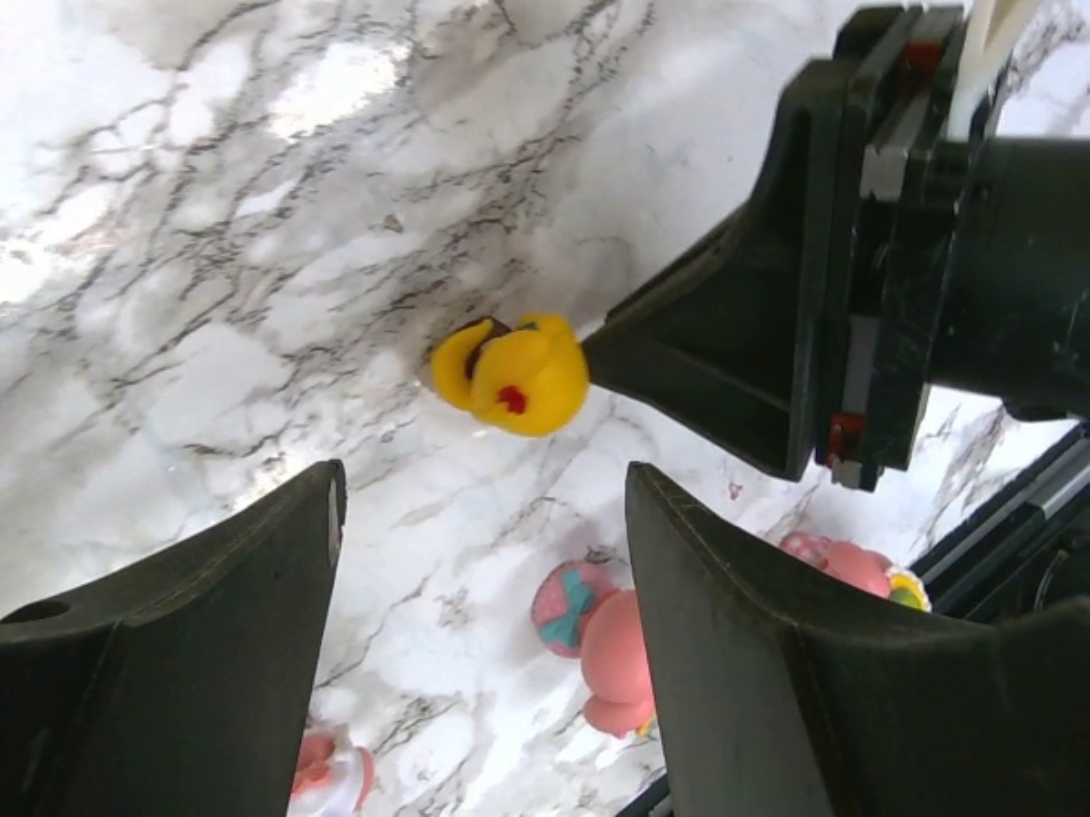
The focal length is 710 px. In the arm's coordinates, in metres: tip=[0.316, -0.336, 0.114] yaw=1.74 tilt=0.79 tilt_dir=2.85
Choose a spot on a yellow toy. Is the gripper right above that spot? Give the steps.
Yellow toy: at (518, 380)
Spot straight below the gripper: (376, 398)
Error right in the image ≈ 0.026 m
Error up in the image ≈ 0.012 m
Image right, in the arm's axes = (cos(yaw), sin(yaw)) = (cos(1.74), sin(1.74)) = (-0.168, 0.986)
Image up, in the arm's axes = (-sin(yaw), cos(yaw)) = (-0.986, -0.168)
Move = error right × image right + error up × image up = 0.026 × (-0.168, 0.986) + 0.012 × (-0.986, -0.168) = (-0.016, 0.024) m
New position = tip + move = (0.316, -0.336) + (-0.016, 0.024) = (0.300, -0.312) m
Distance to move = √((-0.016)² + 0.024²) = 0.029 m
Lined up (within 0.02 m)? 0.029 ≥ 0.02, so no
